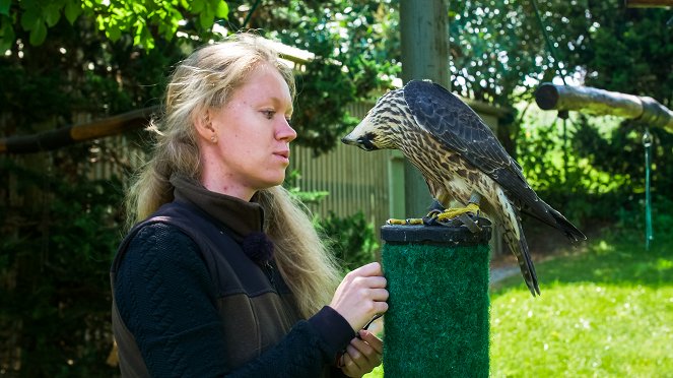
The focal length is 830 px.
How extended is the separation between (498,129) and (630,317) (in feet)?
22.9

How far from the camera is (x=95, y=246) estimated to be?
4656 millimetres

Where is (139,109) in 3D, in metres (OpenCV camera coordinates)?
(-1.09, -0.44, 4.60)

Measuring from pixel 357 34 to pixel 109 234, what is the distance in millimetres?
4351

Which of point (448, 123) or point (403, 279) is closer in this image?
point (403, 279)

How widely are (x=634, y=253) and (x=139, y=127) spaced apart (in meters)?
8.19

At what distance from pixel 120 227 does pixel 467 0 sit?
669 cm

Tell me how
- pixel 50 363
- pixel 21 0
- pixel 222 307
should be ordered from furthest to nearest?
pixel 50 363 > pixel 21 0 > pixel 222 307

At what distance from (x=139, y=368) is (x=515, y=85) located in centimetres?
1183

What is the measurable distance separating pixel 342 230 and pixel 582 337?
195 centimetres

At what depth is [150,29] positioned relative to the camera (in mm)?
5359

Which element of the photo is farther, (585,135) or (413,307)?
(585,135)

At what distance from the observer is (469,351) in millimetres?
1835

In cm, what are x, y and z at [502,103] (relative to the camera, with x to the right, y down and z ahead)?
(263, -136, 1318)

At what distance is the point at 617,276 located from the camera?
28.3ft

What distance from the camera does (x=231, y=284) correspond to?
5.70ft

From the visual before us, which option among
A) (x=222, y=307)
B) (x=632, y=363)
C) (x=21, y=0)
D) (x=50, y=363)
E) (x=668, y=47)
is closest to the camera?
(x=222, y=307)

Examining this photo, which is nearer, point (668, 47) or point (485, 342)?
point (485, 342)

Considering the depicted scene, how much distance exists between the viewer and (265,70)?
1.93 meters

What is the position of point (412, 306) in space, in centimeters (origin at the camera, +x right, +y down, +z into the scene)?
(17, 26, 181)

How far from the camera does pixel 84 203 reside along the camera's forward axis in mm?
4992

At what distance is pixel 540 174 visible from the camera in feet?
43.0

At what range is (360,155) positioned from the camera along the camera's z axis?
947cm
